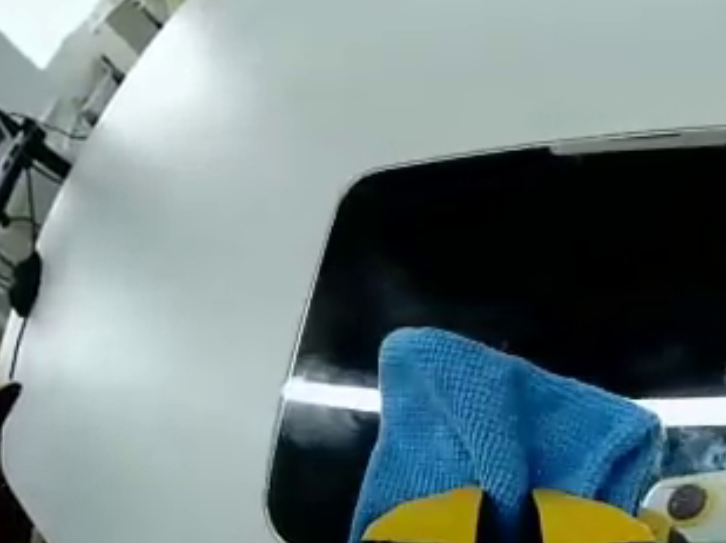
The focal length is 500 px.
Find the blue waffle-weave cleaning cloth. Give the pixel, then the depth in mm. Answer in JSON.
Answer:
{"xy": [489, 440], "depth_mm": 110}

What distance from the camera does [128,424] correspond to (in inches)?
10.62

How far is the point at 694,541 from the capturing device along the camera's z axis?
0.09 m

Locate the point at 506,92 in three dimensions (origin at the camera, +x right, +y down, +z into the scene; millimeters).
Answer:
(62, -82, 208)

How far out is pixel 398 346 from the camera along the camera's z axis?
133 millimetres

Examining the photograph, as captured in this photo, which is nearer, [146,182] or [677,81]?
[677,81]

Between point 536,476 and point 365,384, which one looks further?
point 365,384

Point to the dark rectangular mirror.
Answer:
[644,290]

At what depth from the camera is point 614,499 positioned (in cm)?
9.9

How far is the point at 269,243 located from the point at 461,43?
14.8 cm

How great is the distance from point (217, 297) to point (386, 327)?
0.12 m

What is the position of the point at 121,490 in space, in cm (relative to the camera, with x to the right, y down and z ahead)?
(-15.1, 12.5, 25.0)

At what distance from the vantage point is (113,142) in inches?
23.15

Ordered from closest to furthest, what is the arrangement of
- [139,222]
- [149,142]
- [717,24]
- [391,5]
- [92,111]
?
[717,24]
[391,5]
[139,222]
[149,142]
[92,111]

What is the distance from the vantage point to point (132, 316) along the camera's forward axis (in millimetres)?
319

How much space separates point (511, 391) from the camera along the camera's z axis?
0.12m

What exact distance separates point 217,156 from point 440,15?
183mm

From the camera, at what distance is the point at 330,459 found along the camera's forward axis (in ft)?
0.55

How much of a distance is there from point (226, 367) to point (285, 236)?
7.1 cm
